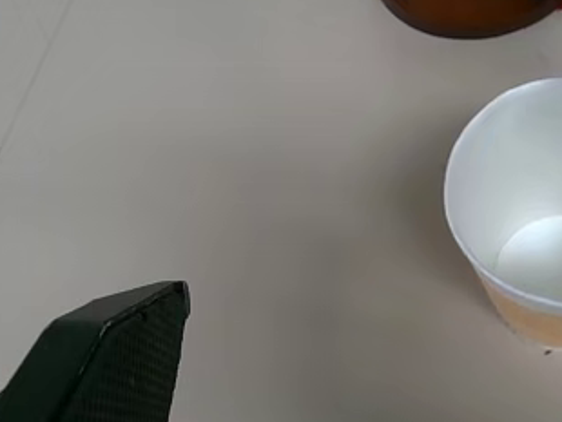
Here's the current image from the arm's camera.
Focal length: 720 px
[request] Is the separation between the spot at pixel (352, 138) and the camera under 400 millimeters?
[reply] yes
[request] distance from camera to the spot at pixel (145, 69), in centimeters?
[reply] ~37 centimeters
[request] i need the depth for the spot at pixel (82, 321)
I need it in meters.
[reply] ~0.08 meters
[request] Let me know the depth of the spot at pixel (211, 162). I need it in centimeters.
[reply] ~34 centimeters
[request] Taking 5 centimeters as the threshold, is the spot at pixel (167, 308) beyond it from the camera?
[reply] yes
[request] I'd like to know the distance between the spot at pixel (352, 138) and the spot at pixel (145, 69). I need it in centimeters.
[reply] ~12 centimeters
